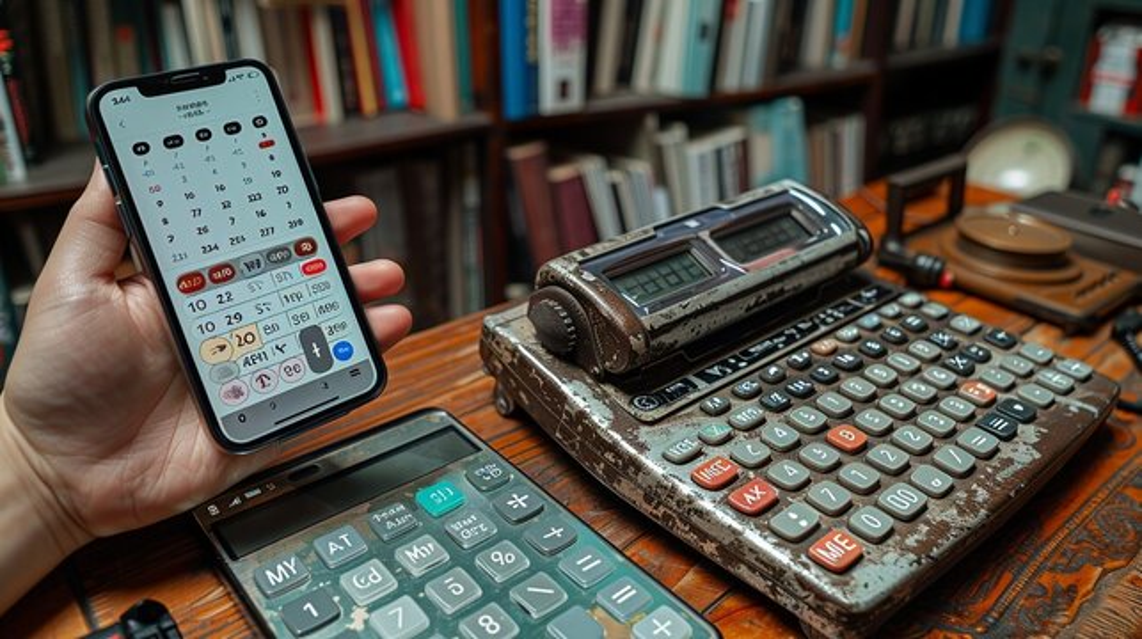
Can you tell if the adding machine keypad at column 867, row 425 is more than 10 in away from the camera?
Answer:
Yes
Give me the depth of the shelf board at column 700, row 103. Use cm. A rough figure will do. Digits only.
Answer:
121
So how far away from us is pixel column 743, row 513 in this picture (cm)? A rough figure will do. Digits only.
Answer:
46
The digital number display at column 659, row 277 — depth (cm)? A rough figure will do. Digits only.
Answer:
55
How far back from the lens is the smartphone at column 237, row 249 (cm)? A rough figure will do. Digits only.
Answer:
50
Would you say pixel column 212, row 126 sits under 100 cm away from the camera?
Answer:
Yes
